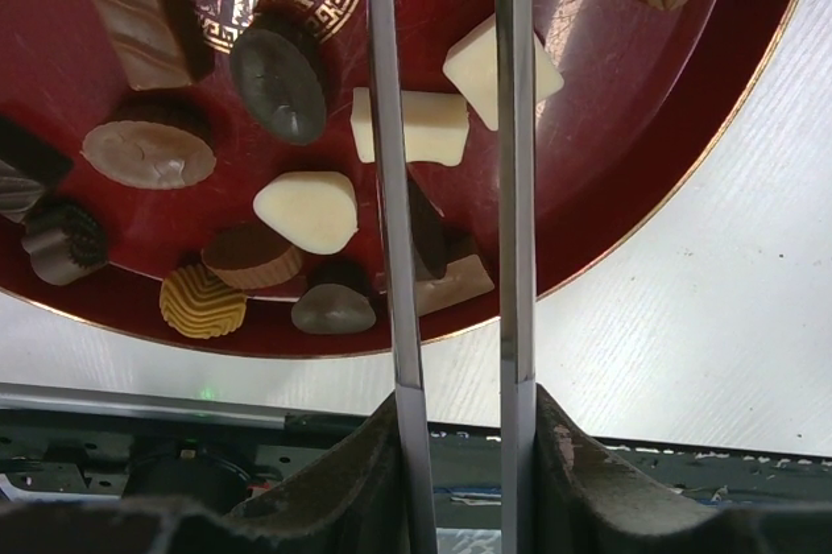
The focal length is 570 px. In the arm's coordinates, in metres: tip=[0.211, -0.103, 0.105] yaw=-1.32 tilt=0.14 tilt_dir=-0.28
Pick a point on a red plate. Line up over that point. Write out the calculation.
Red plate: pixel (20, 58)
Where the gripper would land: (454, 199)
Gap right in the image ≈ -0.129 m
Gap up in the image ≈ 0.057 m
Image right, in the arm's axes = (cos(yaw), sin(yaw)) = (cos(-1.32), sin(-1.32)) = (0.248, -0.969)
Image up, in the arm's axes = (-sin(yaw), cos(yaw)) = (0.969, 0.248)
Move = gap right × image right + gap up × image up = -0.129 × (0.248, -0.969) + 0.057 × (0.969, 0.248) = (0.023, 0.139) m
Goal = tip + move = (0.211, -0.103) + (0.023, 0.139) = (0.234, 0.036) m
Distance to move = √(0.023² + 0.139²) = 0.141 m
Lined up before moving (within 0.02 m)? 0.141 ≥ 0.02, so no
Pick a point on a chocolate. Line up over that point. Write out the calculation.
Chocolate: pixel (277, 69)
Where the gripper would land: (454, 199)
Gap right in the image ≈ -0.049 m
Gap up in the image ≈ 0.057 m
Image right, in the arm's axes = (cos(yaw), sin(yaw)) = (cos(-1.32), sin(-1.32)) = (0.248, -0.969)
Image up, in the arm's axes = (-sin(yaw), cos(yaw)) = (0.969, 0.248)
Move = gap right × image right + gap up × image up = -0.049 × (0.248, -0.969) + 0.057 × (0.969, 0.248) = (0.043, 0.062) m
Goal = tip + move = (0.211, -0.103) + (0.043, 0.062) = (0.254, -0.041) m
Distance to move = √(0.043² + 0.062²) = 0.075 m
Lined up before moving (within 0.02 m)? 0.075 ≥ 0.02, so no
